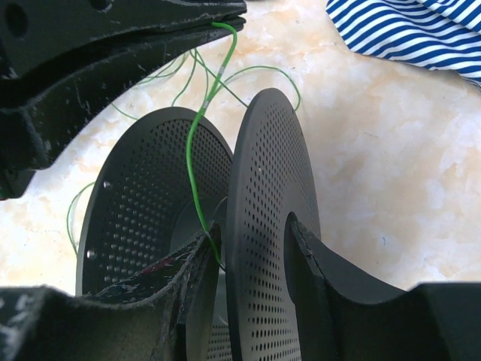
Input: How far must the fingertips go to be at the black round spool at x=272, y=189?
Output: 0.019 m.
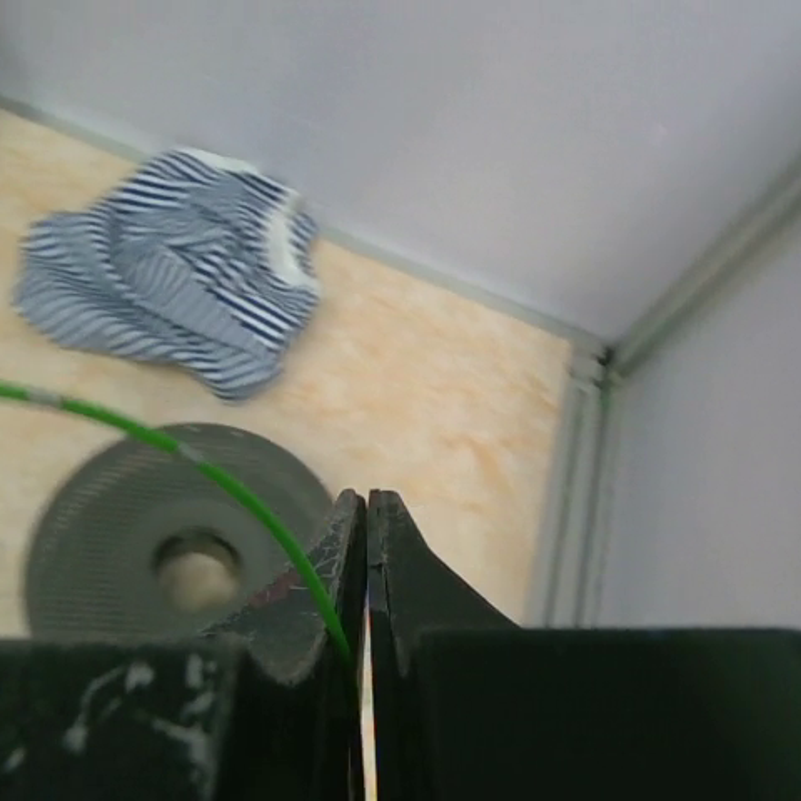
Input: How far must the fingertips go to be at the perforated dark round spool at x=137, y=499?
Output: 0.349 m.
